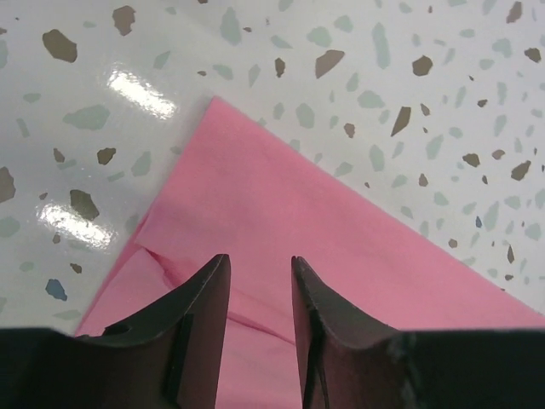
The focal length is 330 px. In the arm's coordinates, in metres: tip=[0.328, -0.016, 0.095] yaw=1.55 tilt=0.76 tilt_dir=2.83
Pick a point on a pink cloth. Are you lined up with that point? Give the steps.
Pink cloth: at (241, 196)
Spot straight below the gripper: (231, 228)
Gap right in the picture ~ 0.007 m
Gap up in the picture ~ 0.022 m
Picture right, in the arm's axes = (cos(yaw), sin(yaw)) = (cos(1.55), sin(1.55)) = (0.021, 1.000)
Picture up, in the arm's axes = (-sin(yaw), cos(yaw)) = (-1.000, 0.021)
Move = gap right * picture right + gap up * picture up = 0.007 * (0.021, 1.000) + 0.022 * (-1.000, 0.021) = (-0.022, 0.007) m
New position = tip + move = (0.328, -0.016) + (-0.022, 0.007) = (0.306, -0.009) m
Length of the move = sqrt((-0.022)**2 + 0.007**2) = 0.023 m
Lined up (within 0.02 m)? 0.023 >= 0.02, so no
